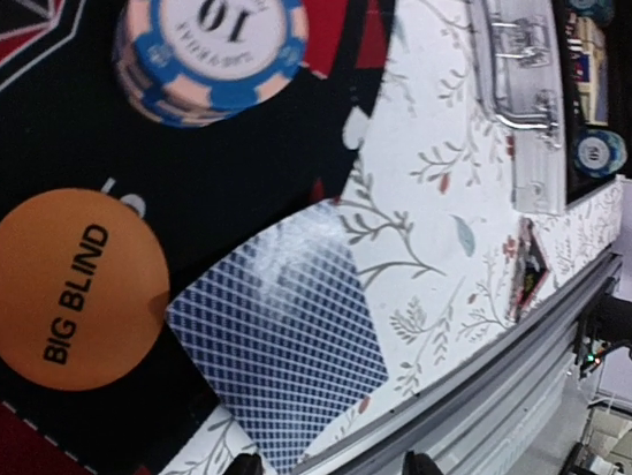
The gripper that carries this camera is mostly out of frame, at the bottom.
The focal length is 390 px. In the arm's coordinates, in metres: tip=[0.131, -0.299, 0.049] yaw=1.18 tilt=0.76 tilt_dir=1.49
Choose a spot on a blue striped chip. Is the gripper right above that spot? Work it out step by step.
Blue striped chip: at (214, 52)
Spot straight below the gripper: (262, 416)
Error right in the picture ≈ -0.021 m
Error up in the picture ≈ 0.097 m
Picture right, in the arm's axes = (cos(yaw), sin(yaw)) = (cos(1.18), sin(1.18)) = (0.381, 0.925)
Picture up, in the arm's axes = (-sin(yaw), cos(yaw)) = (-0.925, 0.381)
Move = error right × picture right + error up × picture up = -0.021 × (0.381, 0.925) + 0.097 × (-0.925, 0.381) = (-0.098, 0.018) m
Target = tip + move = (0.131, -0.299) + (-0.098, 0.018) = (0.033, -0.281) m
Length of the move = √((-0.098)² + 0.018²) = 0.100 m
Lined up (within 0.02 m)? 0.100 ≥ 0.02, so no
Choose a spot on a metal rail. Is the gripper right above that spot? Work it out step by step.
Metal rail: at (485, 392)
Spot straight below the gripper: (262, 416)
Error right in the picture ≈ 0.175 m
Error up in the picture ≈ -0.067 m (measured parallel to the ground, though from here the point appears above the landing spot)
Picture right, in the arm's axes = (cos(yaw), sin(yaw)) = (cos(1.18), sin(1.18)) = (0.381, 0.925)
Picture up, in the arm's axes = (-sin(yaw), cos(yaw)) = (-0.925, 0.381)
Move = error right × picture right + error up × picture up = 0.175 × (0.381, 0.925) + (-0.067) × (-0.925, 0.381) = (0.129, 0.136) m
Target = tip + move = (0.131, -0.299) + (0.129, 0.136) = (0.260, -0.163) m
Length of the move = √(0.129² + 0.136²) = 0.187 m
Lined up (within 0.02 m)? 0.187 ≥ 0.02, so no
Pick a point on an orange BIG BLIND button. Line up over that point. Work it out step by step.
Orange BIG BLIND button: at (70, 288)
Spot straight below the gripper: (262, 416)
Error right in the picture ≈ -0.049 m
Error up in the picture ≈ 0.050 m
Picture right, in the arm's axes = (cos(yaw), sin(yaw)) = (cos(1.18), sin(1.18)) = (0.381, 0.925)
Picture up, in the arm's axes = (-sin(yaw), cos(yaw)) = (-0.925, 0.381)
Move = error right × picture right + error up × picture up = -0.049 × (0.381, 0.925) + 0.050 × (-0.925, 0.381) = (-0.065, -0.026) m
Target = tip + move = (0.131, -0.299) + (-0.065, -0.026) = (0.066, -0.325) m
Length of the move = √((-0.065)² + (-0.026)²) = 0.070 m
Already lined up (within 0.02 m)? 0.070 ≥ 0.02, so no
